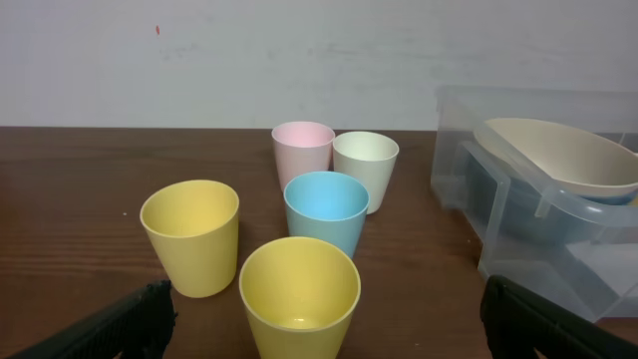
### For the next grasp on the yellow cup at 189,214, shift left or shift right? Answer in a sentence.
For the yellow cup at 189,214, it's left.

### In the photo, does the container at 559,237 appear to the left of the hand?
no

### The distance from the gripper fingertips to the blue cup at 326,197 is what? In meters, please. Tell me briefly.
Roughly 0.228 metres.

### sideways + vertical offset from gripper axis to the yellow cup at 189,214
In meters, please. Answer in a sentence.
Shift 0.119 metres left and 0.085 metres down.

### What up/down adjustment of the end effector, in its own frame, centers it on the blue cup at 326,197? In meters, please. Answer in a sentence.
The TCP, moving up or down in gripper coordinates to center on the blue cup at 326,197, needs to go 0.085 metres down.

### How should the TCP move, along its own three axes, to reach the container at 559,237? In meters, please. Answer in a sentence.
You'd move 0.176 metres right, 0.070 metres down and 0.124 metres forward.

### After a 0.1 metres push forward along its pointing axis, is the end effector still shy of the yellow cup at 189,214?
yes

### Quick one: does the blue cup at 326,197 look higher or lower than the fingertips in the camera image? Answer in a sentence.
The blue cup at 326,197 is higher in the camera image.

